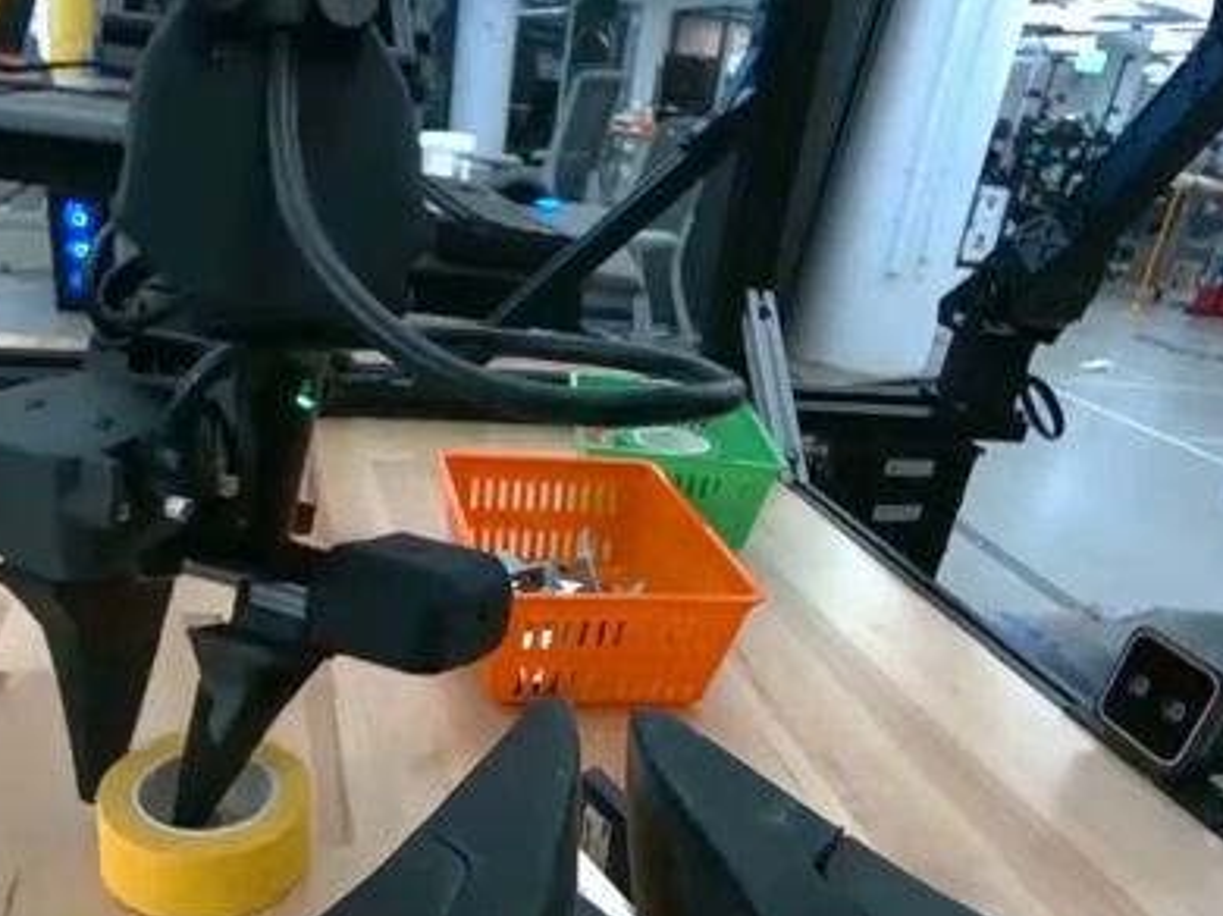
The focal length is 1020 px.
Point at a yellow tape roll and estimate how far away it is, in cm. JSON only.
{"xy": [199, 876], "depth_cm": 28.0}
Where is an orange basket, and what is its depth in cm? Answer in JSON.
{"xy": [603, 644], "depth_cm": 39.0}
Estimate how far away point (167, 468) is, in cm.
24.2
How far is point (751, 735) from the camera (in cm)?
40.7
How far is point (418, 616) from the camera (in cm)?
24.0
